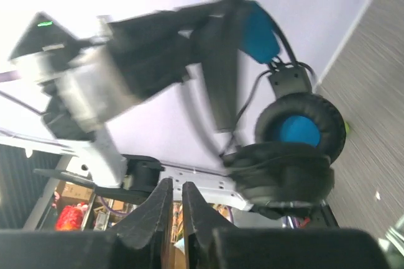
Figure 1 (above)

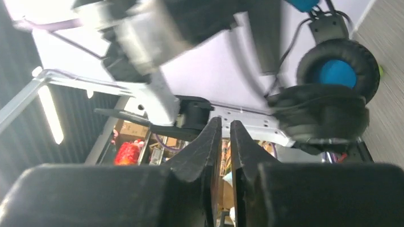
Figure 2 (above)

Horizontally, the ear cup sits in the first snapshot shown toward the right.
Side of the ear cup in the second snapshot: right.
